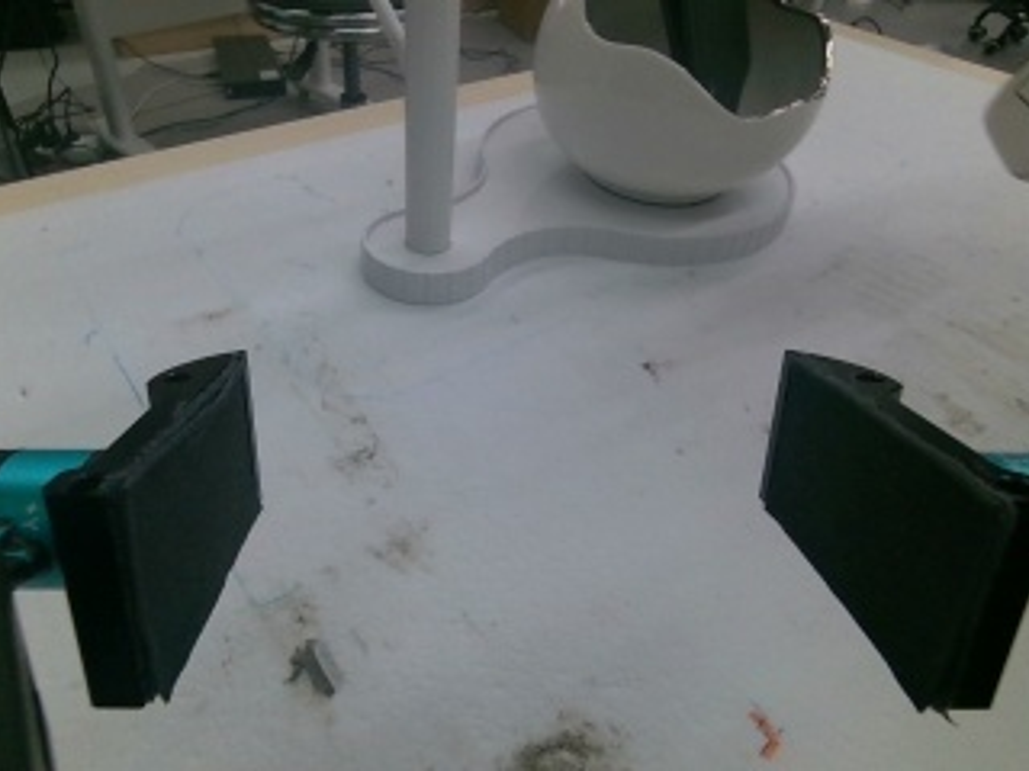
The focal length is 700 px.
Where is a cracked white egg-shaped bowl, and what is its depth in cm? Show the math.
Location: (680, 88)
Endpoints: (538, 101), (821, 101)
Apparent span = 821 - 538 = 283 px
Actual span ≈ 12.1 cm
Distance from the camera = focal length × actual span / apparent span = 700 × 12.1 / 283 = 29.9 cm
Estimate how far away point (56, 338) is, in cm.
26.8
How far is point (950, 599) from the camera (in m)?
0.072
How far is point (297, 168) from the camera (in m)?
0.380
